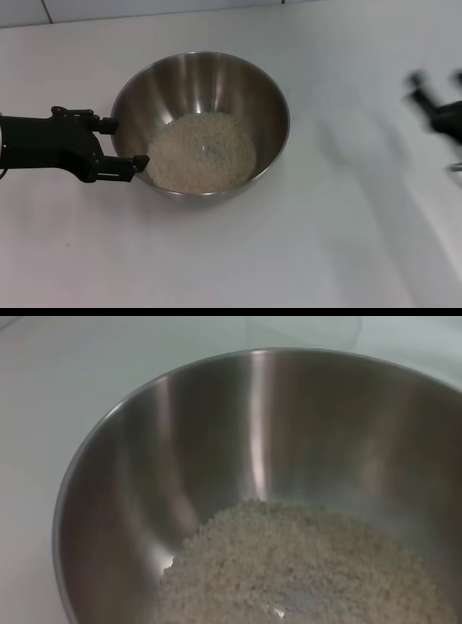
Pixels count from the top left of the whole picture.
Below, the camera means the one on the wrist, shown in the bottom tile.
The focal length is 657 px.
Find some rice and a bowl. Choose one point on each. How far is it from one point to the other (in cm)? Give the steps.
Rice: pixel (308, 595), depth: about 33.4 cm
Bowl: pixel (254, 422), depth: about 36.8 cm
Difference across the image: about 9.0 cm
Depth difference = 36.8 - 33.4 = 3.4 cm
Straight-line distance = sqrt(difference across the image^2 + depth difference^2) = sqrt(9.0^2 + 3.4^2) = 9.6 cm
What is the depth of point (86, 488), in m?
0.29
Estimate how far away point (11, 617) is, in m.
0.32
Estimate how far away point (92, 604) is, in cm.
27.9
